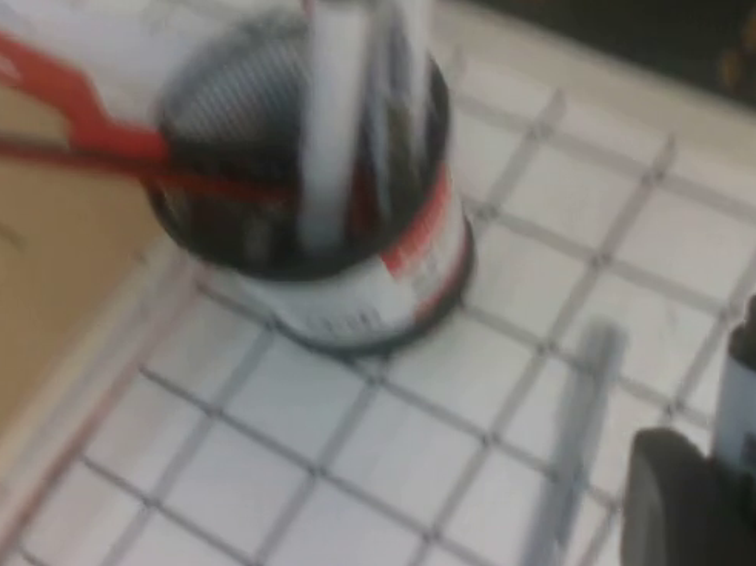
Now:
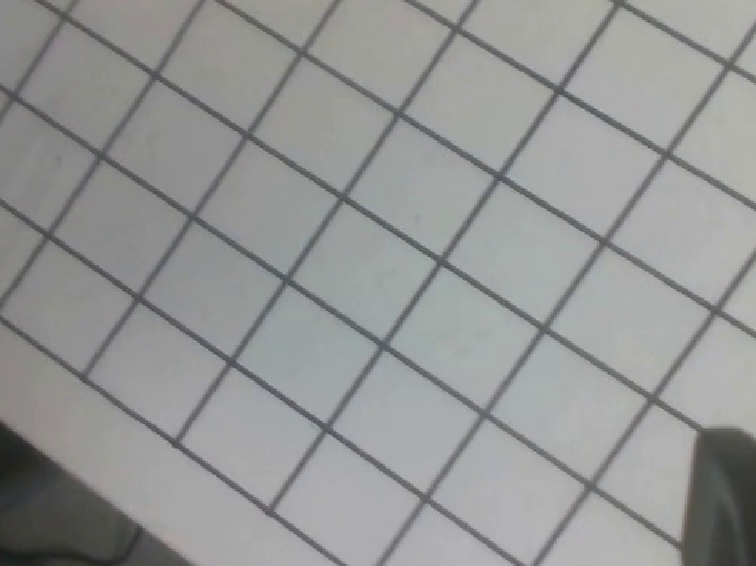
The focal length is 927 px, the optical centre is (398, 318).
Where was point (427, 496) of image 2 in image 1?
out of view
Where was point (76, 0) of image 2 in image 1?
out of view
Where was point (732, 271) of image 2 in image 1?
out of view
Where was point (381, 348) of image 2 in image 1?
out of view
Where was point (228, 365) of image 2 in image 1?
out of view
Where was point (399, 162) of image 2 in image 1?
out of view
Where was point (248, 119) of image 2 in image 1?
out of view
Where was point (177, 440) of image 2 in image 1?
out of view
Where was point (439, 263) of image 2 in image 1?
out of view
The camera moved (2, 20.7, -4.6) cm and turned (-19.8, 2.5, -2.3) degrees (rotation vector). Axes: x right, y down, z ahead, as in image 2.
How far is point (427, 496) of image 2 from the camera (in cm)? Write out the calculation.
In image 1: out of view, so can't triangulate
Estimated depth: about 35.8 cm
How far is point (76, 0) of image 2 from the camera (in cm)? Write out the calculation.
In image 1: out of view, so can't triangulate
Estimated depth: about 39.5 cm
